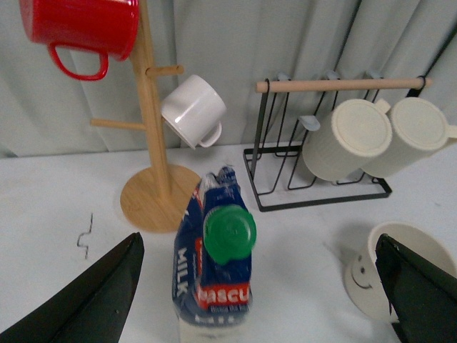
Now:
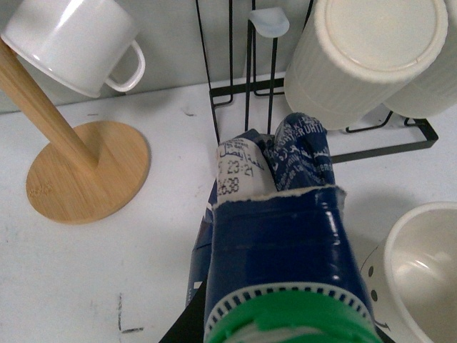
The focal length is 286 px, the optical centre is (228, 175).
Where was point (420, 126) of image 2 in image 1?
[381, 184]
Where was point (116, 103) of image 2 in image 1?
[177, 152]
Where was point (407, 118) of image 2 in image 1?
[373, 178]
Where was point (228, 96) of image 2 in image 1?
[259, 155]
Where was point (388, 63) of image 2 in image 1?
[366, 148]
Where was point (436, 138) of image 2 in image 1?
[391, 191]
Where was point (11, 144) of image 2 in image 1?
[98, 175]
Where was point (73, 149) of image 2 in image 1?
[165, 181]
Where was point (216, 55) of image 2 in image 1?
[251, 128]
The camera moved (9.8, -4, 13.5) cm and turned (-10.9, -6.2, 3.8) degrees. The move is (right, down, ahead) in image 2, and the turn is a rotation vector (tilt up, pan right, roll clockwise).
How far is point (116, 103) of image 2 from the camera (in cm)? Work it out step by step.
Match in image 1: (177, 152)
Lens distortion: small
With the camera's turn undone = (177, 152) rotated by (10.9, 6.2, -3.8) degrees = (204, 99)
Disparity in x = 204 − 116 = 88 px
Pixels from centre = 204 − 228 = -24 px
Depth = (focal length × move right − pixels from centre × move ahead) ÷ disparity = (286 × 9.8 − (-24) × 13.5) ÷ 88 = (2802.8 − (-324)) ÷ 88 = 3126.8 ÷ 88 = 35.5 cm
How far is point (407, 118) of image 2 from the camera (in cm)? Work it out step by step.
Match in image 1: (373, 178)
Lens distortion: small
With the camera's turn undone = (373, 178) rotated by (10.9, 6.2, -3.8) degrees = (416, 110)
Disparity in x = 416 − 407 = 9 px, too small to triangulate
Estimated depth ≈ 31.1 cm
